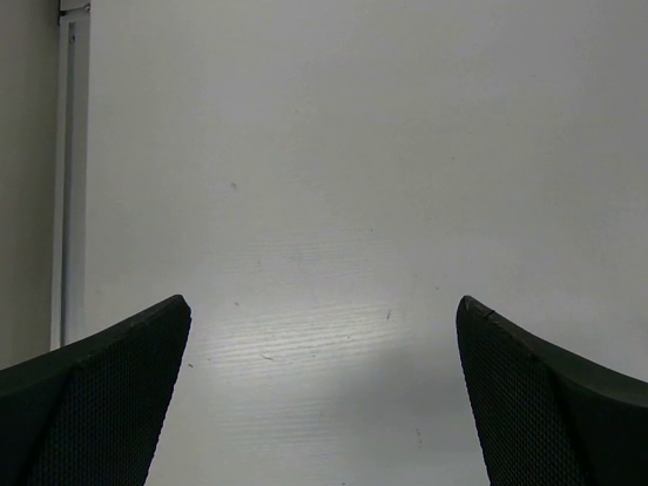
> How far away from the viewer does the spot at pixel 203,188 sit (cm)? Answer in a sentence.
Relative to the camera, the spot at pixel 203,188 sits at a depth of 46.4 cm.
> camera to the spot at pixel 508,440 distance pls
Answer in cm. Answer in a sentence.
From where the picture was taken, the spot at pixel 508,440 is about 9.9 cm away.
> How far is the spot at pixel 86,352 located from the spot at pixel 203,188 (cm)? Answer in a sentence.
A straight line from the spot at pixel 86,352 to the spot at pixel 203,188 would be 38.3 cm long.
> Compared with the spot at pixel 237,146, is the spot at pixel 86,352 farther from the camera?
No.
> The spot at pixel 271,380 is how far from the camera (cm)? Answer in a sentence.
The camera sees the spot at pixel 271,380 at a depth of 41.2 cm.
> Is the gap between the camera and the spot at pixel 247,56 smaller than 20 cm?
No.
